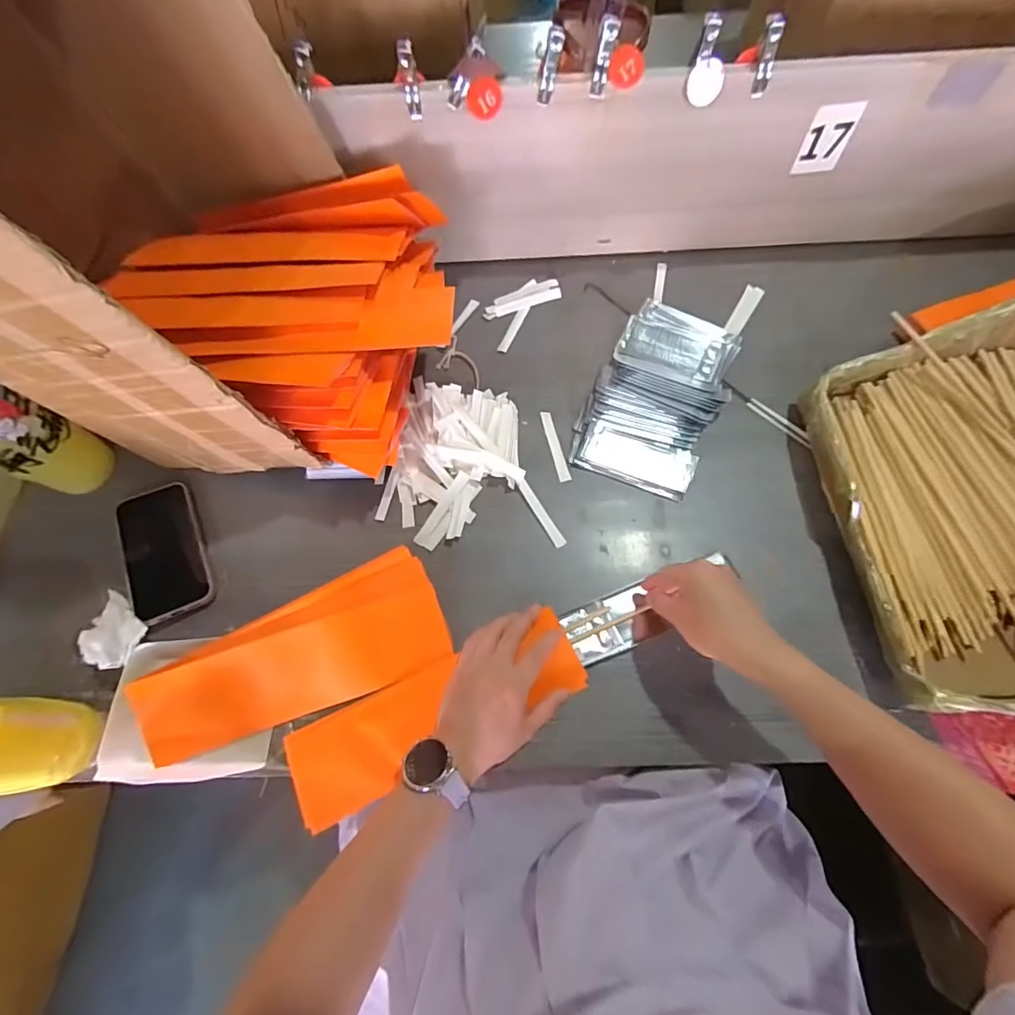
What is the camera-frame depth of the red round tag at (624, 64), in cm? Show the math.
Edges: (626, 43), (626, 90)
True size across the view ≈ 4.6 cm
Apparent size = 90 − 43 = 47 px
Focal length ≈ 480 px
Depth = focal length × true size ÷ apparent size = 480 × 4.6 ÷ 47 = 47.0 cm
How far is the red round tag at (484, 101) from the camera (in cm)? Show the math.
Edges: (484, 76), (484, 121)
True size across the view ≈ 4.6 cm
Apparent size = 121 − 76 = 45 px
Depth = focal length × true size ÷ apparent size = 480 × 4.6 ÷ 45 = 49.1 cm
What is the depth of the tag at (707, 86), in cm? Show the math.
Edges: (703, 59), (703, 108)
True size across the view ≈ 4.9 cm
Apparent size = 108 − 59 = 49 px
Depth = focal length × true size ÷ apparent size = 480 × 4.9 ÷ 49 = 48.0 cm
